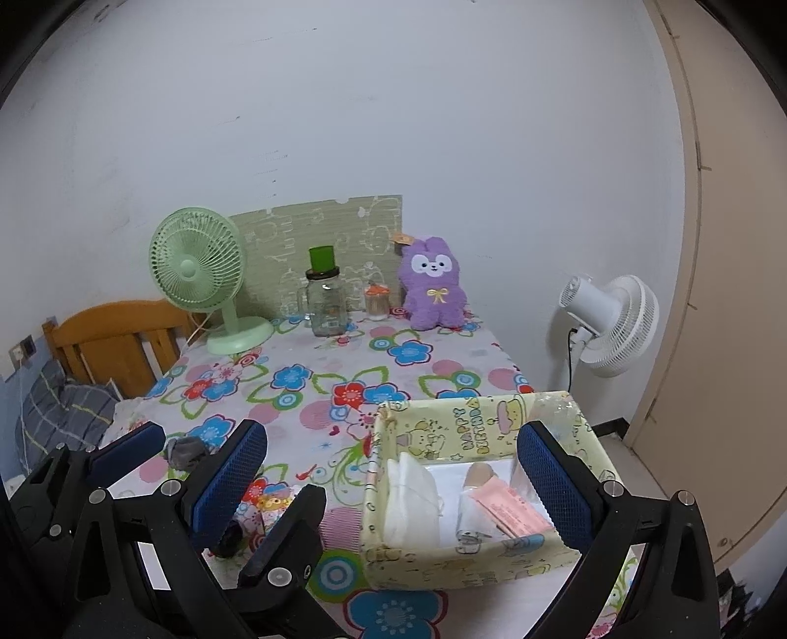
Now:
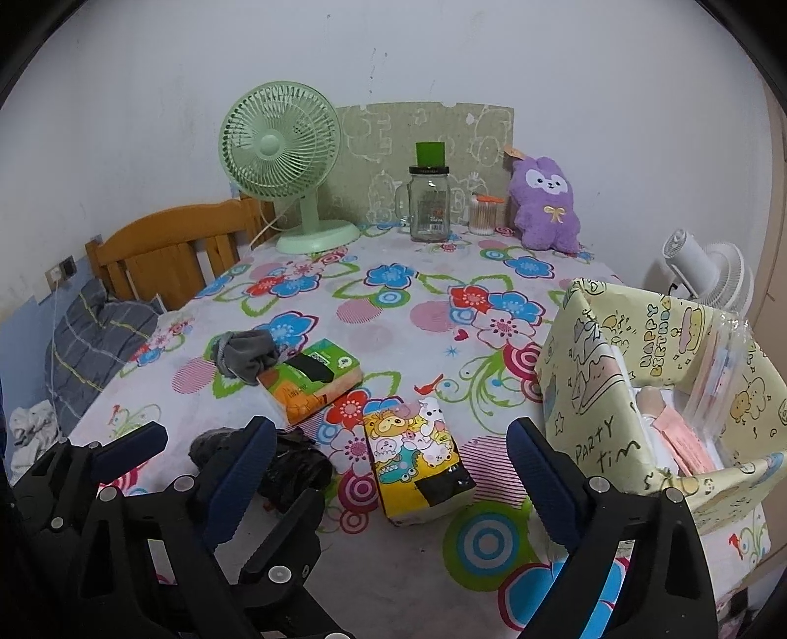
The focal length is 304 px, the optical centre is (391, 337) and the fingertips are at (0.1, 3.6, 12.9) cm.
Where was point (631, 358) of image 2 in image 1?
[451, 445]
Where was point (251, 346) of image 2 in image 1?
[188, 450]
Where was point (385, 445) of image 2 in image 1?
[269, 515]
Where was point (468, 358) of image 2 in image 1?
[336, 449]
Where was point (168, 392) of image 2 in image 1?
[137, 481]
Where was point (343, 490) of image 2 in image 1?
[251, 543]
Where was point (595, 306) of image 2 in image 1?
[403, 418]
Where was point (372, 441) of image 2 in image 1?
[262, 513]
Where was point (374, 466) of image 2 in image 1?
[264, 528]
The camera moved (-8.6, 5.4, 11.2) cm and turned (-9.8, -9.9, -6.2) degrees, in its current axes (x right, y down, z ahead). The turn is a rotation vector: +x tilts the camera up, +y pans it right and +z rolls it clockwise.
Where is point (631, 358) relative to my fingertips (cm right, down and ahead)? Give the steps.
In image 1: (451, 445)
Lens distortion: too large to triangulate
Depth ≈ 18.3 cm
Right of the camera ≈ 18.9 cm
Down from the camera ≈ 1.6 cm
From the fingertips = (right, down, depth) - fingertips = (18.9, 1.6, 18.3) - (0.1, 3.6, 12.9) = (18.8, -2.0, 5.4) cm
If I closed now, would that point be between the fingertips? no
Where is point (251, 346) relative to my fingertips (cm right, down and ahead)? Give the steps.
In image 1: (188, 450)
Lens distortion: too large to triangulate
Depth ≈ 24.9 cm
Right of the camera ≈ -12.4 cm
Down from the camera ≈ 0.8 cm
From the fingertips = (right, down, depth) - fingertips = (-12.4, 0.8, 24.9) - (0.1, 3.6, 12.9) = (-12.5, -2.8, 12.0) cm
If I closed now, would that point be between the fingertips? no
